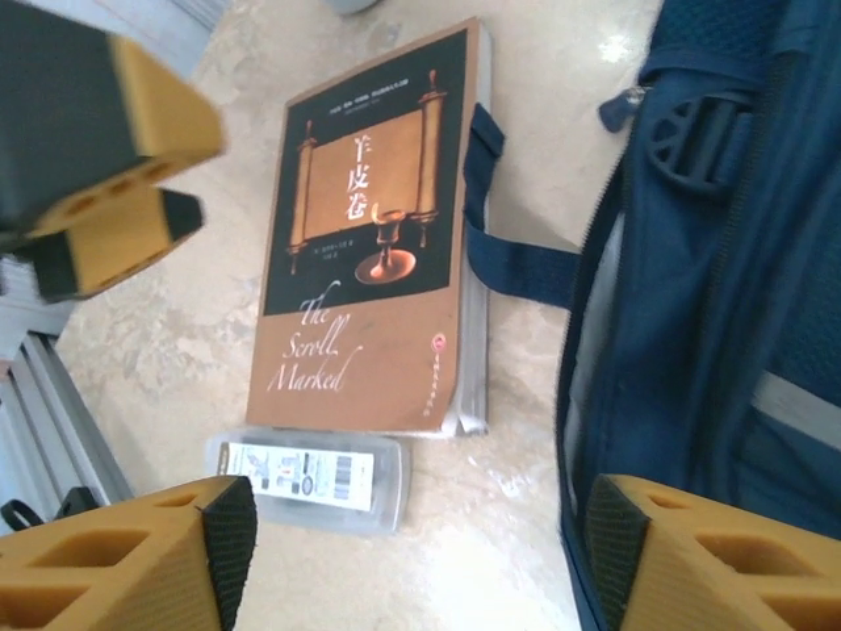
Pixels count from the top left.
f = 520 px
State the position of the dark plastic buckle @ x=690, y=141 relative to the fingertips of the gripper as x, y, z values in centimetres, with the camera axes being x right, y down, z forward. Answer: (8.6, -9.2, 7.1)
